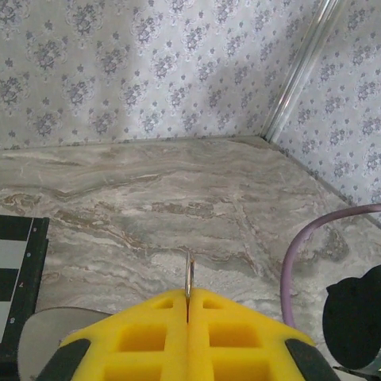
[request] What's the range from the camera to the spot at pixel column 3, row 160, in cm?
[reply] 51.7 centimetres
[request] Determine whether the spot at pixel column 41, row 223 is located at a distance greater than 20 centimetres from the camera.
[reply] yep
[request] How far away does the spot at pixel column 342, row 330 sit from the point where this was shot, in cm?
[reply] 20.8 centimetres
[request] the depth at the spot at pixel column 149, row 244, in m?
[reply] 0.465 metres
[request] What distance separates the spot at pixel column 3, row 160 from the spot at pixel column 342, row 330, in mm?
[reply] 541 millimetres
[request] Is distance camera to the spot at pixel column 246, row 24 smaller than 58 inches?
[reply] yep
